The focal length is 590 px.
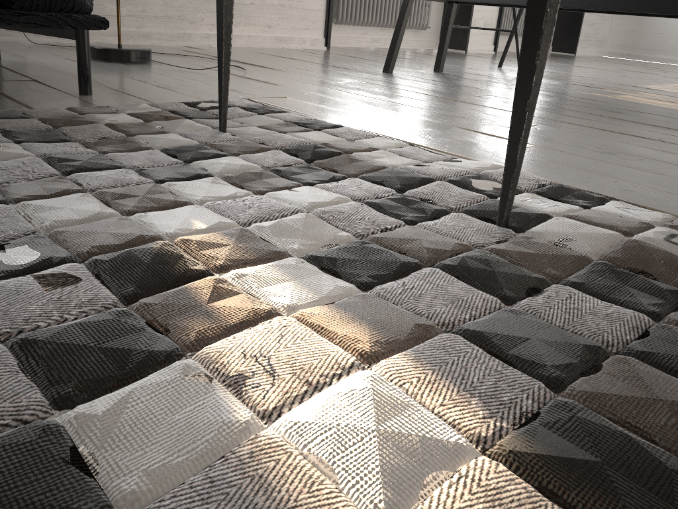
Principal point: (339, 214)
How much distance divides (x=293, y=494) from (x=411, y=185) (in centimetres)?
68

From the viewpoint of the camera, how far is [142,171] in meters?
0.94

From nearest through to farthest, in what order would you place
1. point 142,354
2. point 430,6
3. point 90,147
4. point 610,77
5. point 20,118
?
point 142,354 → point 90,147 → point 20,118 → point 610,77 → point 430,6

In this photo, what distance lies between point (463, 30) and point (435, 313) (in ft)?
17.7

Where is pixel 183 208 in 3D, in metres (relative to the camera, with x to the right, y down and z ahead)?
(-0.21, -0.01, 0.78)

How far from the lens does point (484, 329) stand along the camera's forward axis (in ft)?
1.74

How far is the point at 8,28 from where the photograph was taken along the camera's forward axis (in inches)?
60.9

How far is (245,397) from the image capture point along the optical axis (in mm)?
415

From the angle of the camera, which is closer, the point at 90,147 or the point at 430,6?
the point at 90,147

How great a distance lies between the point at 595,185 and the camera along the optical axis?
1144 mm

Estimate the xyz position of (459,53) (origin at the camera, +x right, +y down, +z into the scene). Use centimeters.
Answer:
(111, -147, 536)

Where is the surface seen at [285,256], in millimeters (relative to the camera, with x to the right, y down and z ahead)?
(-61, 48, 660)

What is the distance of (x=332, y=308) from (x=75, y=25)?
1.33 m

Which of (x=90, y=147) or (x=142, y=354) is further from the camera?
(x=90, y=147)

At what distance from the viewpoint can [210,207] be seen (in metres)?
0.79

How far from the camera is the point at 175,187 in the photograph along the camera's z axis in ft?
2.86

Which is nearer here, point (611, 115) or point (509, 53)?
point (611, 115)

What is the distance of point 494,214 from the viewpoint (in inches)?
33.4

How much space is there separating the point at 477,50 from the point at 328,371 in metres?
5.67

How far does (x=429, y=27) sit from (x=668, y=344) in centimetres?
526

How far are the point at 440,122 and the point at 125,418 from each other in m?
1.45

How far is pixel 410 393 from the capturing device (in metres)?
0.43

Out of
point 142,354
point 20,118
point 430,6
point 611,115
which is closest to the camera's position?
point 142,354
